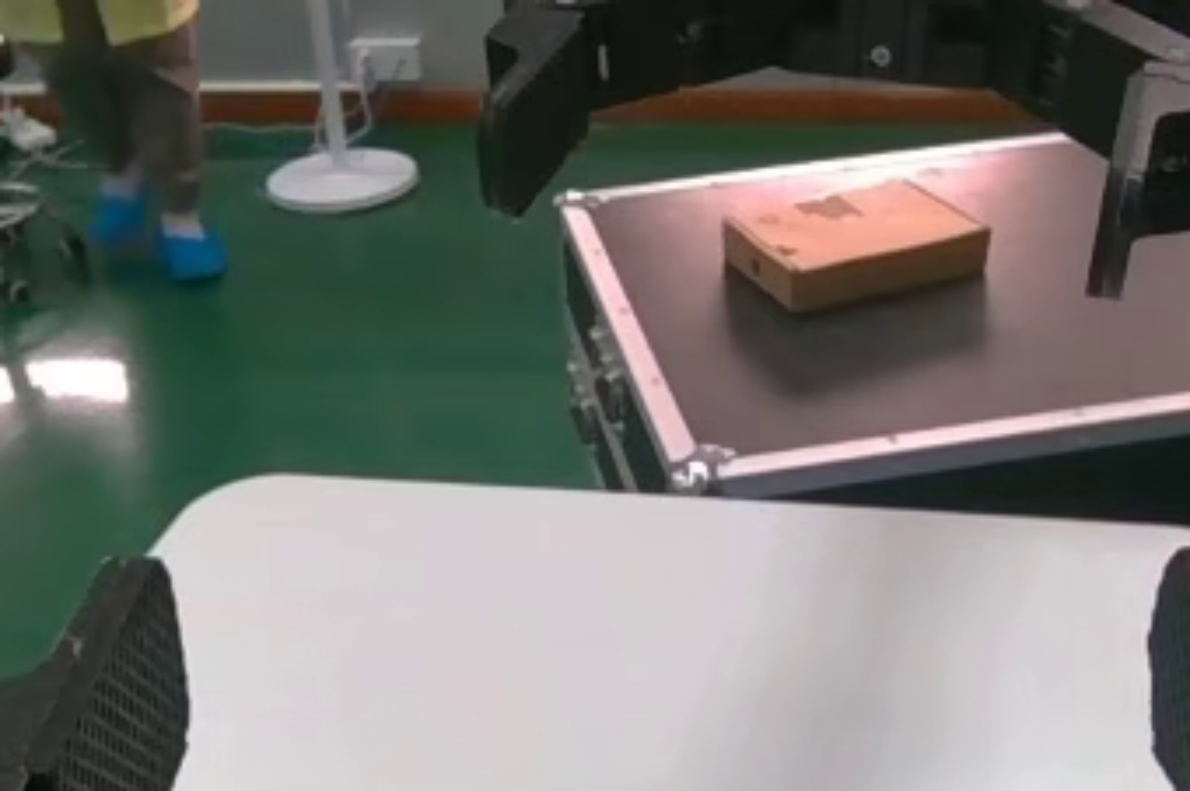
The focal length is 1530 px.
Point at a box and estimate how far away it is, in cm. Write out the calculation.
Position in the image: (838, 250)
Opposite edges: (737, 269), (974, 222)
Apparent span = sqrt((974 - 737)**2 + (269 - 222)**2) = 242 px
Actual span ~ 26.2 cm
Distance = focal length * actual span / apparent span = 1530 * 26.2 / 242 = 165.6 cm
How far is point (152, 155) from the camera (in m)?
2.992
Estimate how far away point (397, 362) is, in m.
2.776
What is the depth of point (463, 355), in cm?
281.6
